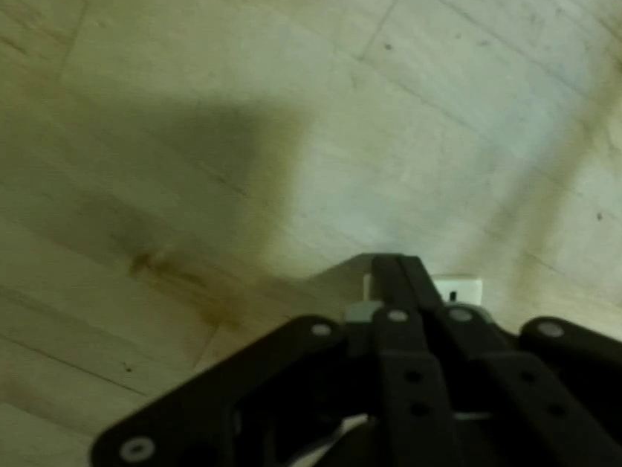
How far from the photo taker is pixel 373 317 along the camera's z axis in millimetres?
127

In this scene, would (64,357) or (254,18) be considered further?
(64,357)

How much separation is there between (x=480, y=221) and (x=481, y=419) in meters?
0.084

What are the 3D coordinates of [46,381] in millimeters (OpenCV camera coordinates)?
(-94, 52, 190)

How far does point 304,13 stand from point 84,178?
79 mm

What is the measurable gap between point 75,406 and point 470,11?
0.598ft

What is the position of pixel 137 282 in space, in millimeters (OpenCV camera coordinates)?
(-56, 16, 175)

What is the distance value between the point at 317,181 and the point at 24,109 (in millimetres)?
86

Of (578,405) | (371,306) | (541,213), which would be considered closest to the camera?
(578,405)

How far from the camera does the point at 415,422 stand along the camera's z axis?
85 mm

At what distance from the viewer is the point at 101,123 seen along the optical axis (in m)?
0.154

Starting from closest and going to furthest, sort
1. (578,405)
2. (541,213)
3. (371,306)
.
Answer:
(578,405) < (371,306) < (541,213)

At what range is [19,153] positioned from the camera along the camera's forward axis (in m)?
0.156

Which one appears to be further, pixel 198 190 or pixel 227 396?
pixel 198 190

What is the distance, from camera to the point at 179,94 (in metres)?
0.151

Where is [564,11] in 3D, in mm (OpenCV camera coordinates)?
(66, -58, 145)

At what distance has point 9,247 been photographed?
16.9cm

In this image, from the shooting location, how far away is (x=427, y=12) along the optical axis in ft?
0.473

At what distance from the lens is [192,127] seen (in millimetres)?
155

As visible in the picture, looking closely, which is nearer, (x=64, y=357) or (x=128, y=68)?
(x=128, y=68)

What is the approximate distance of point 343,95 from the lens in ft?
0.500

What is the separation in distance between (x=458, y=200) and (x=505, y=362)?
0.073m

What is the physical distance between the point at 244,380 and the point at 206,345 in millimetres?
88
